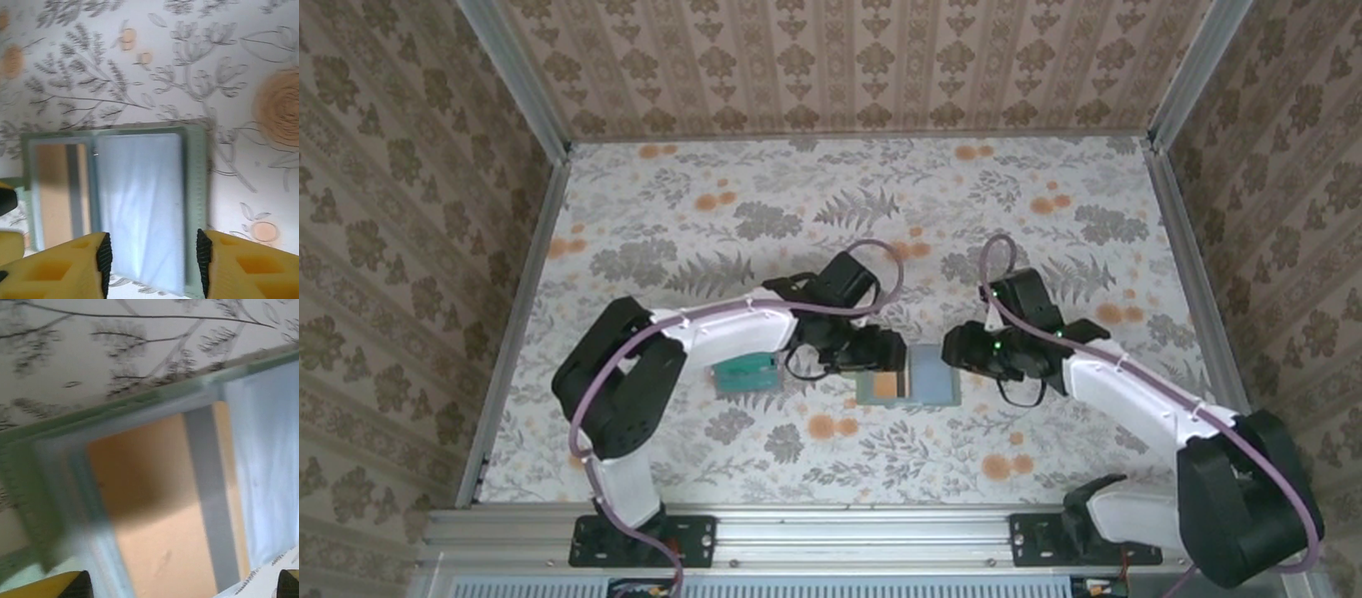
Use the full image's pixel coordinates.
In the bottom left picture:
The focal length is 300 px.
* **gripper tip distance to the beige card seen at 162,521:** 3 cm
